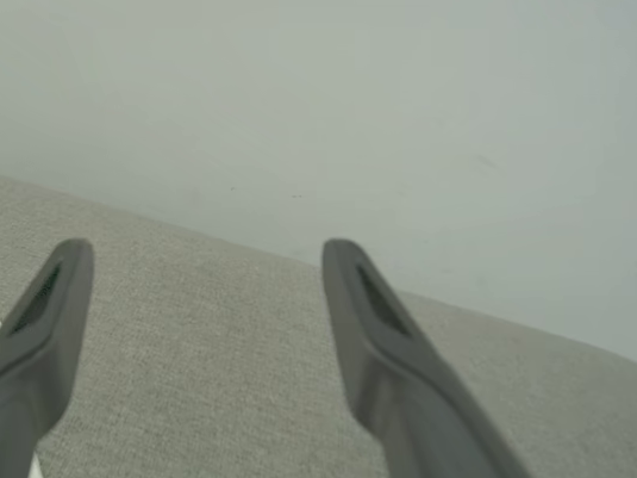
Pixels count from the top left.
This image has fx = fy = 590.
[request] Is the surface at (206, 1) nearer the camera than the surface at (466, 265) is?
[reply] yes
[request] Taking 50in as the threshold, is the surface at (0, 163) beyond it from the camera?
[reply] no
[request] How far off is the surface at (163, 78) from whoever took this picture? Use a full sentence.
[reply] The surface at (163, 78) has a depth from the camera of 23in.
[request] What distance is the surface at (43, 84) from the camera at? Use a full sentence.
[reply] From the viewpoint of this photo, the surface at (43, 84) is 24in away.
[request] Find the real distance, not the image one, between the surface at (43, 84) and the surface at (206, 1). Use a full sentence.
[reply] Taking depth into account, the surface at (43, 84) and the surface at (206, 1) are 8in apart.
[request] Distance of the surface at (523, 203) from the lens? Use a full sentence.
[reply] In this image, the depth of the surface at (523, 203) is roughly 25in.
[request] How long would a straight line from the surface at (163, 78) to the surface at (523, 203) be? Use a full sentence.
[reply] As the crow flies, the surface at (163, 78) to the surface at (523, 203) is 15in.
